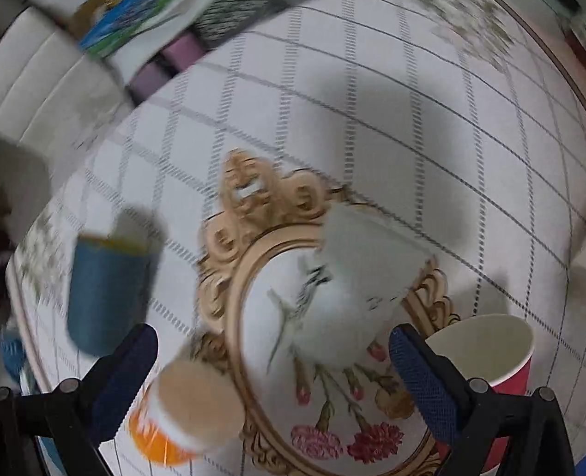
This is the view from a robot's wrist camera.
Input: Where along the depth axis is the surface at [172, 23], counting from the camera? No need to be exact. Tell me briefly.
Output: About 57 cm.
Input: Distance to the surface at [256, 98] exceeds distance to the surface at [490, 211] by how much? No need to be exact. Tell me briefly.
Output: Around 5 cm, I think.
Input: Need depth of the surface at [165, 192] from the camera. No need to be exact. Answer in a sentence.
Output: The depth is 26 cm.
Input: Is it the surface at [477, 157] or the surface at [179, 98] that's closer to the camera? Answer in a sentence.
Output: The surface at [477, 157] is in front.
Input: is the camera less than 50 cm away from the surface at [252, 114]
True or false?
Output: True
